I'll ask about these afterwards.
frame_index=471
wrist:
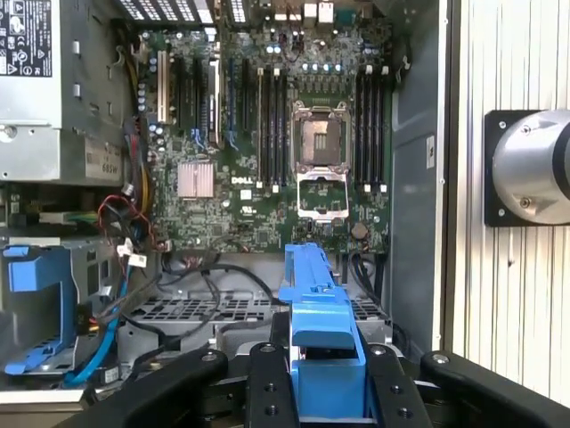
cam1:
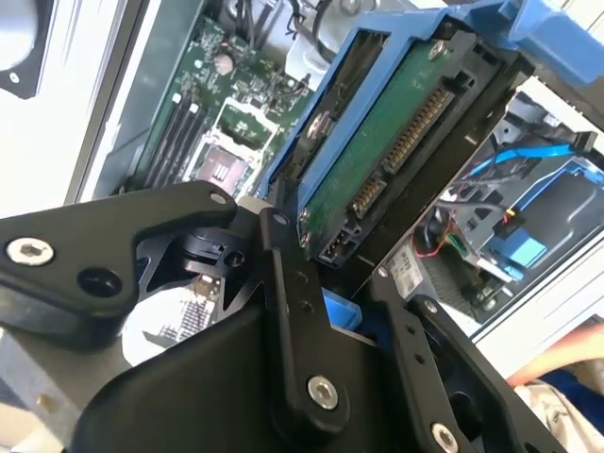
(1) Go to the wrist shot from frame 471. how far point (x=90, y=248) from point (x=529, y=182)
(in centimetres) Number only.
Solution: 51.2
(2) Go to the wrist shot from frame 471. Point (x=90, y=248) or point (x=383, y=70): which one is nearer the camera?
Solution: point (x=90, y=248)
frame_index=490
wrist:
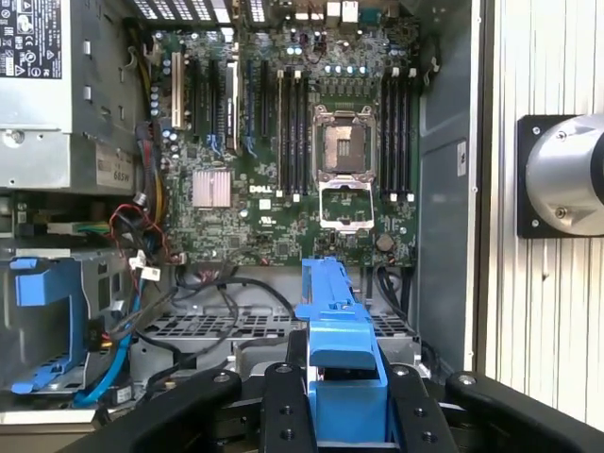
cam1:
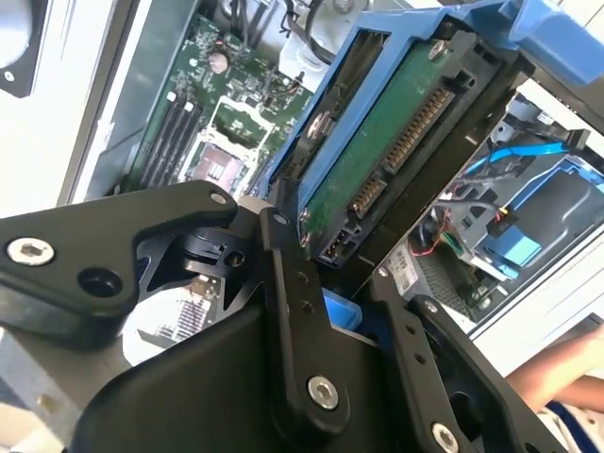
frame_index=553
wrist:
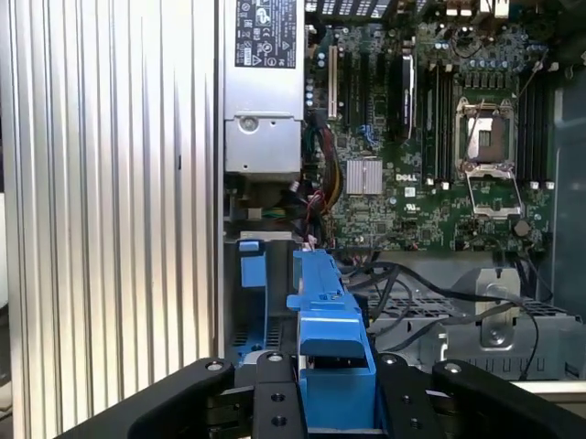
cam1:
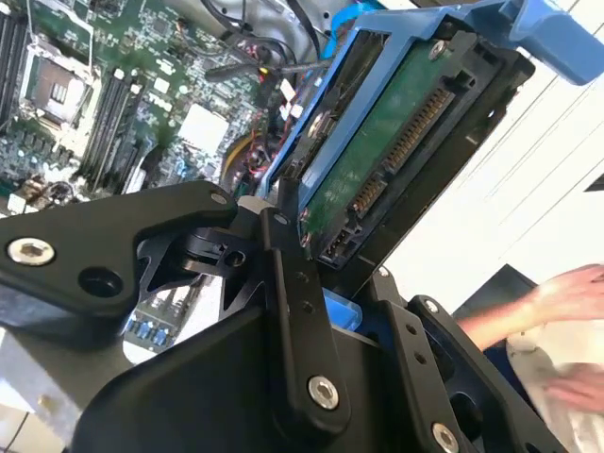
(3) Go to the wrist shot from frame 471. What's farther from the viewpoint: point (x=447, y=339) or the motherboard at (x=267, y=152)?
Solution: motherboard at (x=267, y=152)
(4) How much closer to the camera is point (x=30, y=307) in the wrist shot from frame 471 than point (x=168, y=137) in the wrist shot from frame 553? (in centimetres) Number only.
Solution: 11.1
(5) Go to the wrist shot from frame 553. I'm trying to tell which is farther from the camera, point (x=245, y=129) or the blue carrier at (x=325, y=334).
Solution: point (x=245, y=129)
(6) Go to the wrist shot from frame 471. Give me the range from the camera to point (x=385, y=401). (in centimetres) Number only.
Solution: 8.8
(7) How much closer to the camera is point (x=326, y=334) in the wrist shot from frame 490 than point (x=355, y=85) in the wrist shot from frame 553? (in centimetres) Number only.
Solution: 33.8
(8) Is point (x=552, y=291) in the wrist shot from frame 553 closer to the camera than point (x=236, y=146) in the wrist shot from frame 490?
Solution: no
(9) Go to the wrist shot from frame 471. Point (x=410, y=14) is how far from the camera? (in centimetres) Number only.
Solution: 38.9
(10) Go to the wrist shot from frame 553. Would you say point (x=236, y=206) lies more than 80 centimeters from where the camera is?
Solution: no
